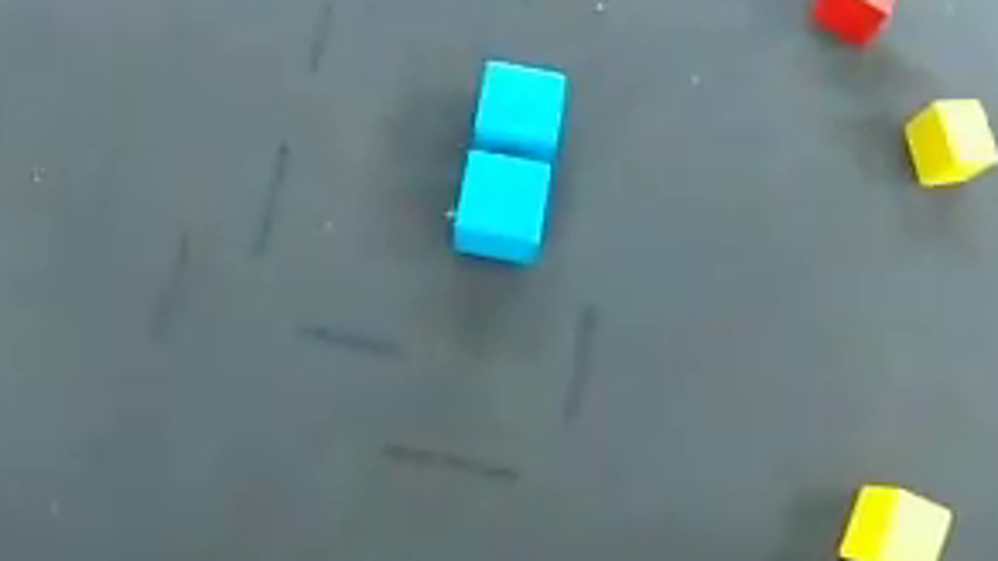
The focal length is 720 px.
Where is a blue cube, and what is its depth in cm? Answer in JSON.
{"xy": [504, 189], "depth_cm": 24.7}
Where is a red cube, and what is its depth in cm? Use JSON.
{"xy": [852, 8], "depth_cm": 25.8}
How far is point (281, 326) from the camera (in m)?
0.275
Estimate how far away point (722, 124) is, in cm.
27.6
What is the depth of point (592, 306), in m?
0.268
